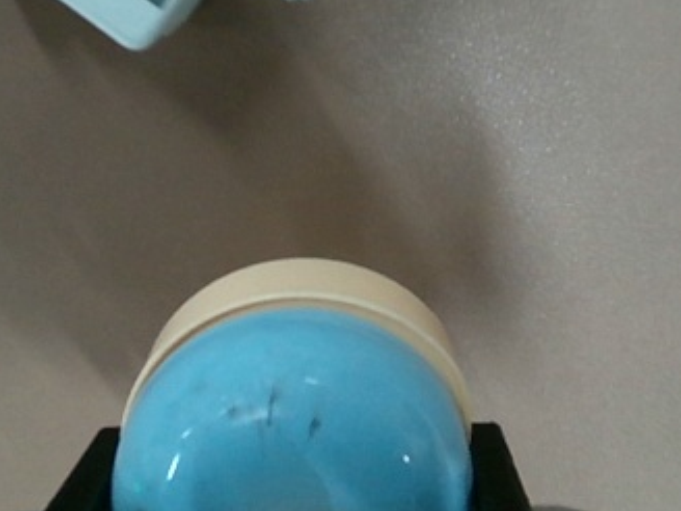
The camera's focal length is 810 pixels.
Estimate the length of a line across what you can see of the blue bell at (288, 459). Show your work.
Actual size ~ 5.5 cm
Edges: (117, 459), (470, 459)
Apparent size = 470 - 117 = 353 px
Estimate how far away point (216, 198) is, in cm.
17.2
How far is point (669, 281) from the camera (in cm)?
18.0
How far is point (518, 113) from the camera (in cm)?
16.8
